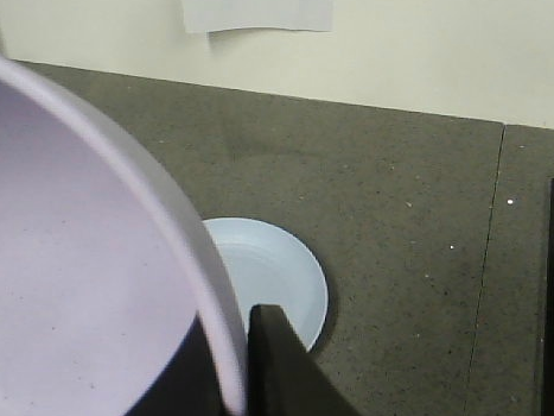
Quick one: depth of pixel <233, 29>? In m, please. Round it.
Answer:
0.82 meters
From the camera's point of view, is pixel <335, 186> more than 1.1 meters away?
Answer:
No
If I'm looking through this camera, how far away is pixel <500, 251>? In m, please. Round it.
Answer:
0.65 meters
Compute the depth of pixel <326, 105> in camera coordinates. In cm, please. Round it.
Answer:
87 centimeters
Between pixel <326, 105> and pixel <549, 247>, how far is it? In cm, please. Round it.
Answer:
36 centimeters
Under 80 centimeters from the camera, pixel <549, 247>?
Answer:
Yes
